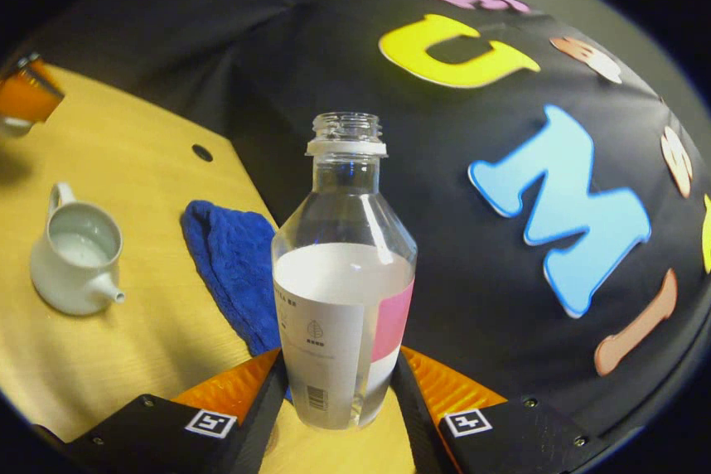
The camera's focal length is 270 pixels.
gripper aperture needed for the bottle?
2.0 inches.
